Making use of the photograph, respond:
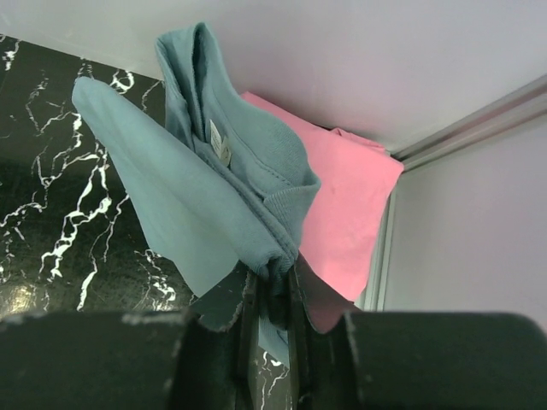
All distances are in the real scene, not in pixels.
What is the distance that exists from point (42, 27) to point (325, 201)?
399 millimetres

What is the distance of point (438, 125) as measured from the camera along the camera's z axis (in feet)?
1.427

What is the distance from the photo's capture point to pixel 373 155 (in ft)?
1.496

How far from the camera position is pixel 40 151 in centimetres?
40.9

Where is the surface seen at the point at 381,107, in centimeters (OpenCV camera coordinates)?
(13.1, -12.7, 41.9)

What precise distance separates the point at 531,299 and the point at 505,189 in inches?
4.54

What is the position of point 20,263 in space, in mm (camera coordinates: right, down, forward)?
(-299, 64, 385)

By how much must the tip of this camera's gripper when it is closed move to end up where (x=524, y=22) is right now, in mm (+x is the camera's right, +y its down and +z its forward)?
(195, -164, 109)

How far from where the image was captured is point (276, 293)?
0.391 feet

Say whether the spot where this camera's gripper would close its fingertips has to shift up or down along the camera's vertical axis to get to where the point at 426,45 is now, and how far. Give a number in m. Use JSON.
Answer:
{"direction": "up", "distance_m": 0.168}

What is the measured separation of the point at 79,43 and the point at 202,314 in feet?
1.521

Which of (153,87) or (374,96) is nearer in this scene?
(374,96)

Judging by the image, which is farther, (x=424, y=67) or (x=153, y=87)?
(x=153, y=87)

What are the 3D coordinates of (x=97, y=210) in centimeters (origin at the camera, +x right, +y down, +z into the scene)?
(-22.3, 0.2, 41.5)

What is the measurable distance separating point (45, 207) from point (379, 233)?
0.465 m

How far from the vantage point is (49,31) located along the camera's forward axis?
397 mm

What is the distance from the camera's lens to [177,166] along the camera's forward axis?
0.464 ft

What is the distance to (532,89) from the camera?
0.322 meters

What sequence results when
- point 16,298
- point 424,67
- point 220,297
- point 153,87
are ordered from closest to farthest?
point 220,297
point 424,67
point 16,298
point 153,87

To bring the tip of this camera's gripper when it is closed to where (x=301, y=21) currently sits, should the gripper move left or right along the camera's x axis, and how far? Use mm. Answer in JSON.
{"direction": "right", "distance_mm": 24}

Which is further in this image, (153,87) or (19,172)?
(153,87)

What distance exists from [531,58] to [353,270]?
0.281 metres

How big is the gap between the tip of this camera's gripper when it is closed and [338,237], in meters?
0.294

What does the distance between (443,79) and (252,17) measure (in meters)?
0.203

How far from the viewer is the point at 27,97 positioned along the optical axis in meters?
0.415

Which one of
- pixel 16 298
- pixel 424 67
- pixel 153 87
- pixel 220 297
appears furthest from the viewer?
pixel 153 87

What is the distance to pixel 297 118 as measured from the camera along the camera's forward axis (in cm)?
44.5
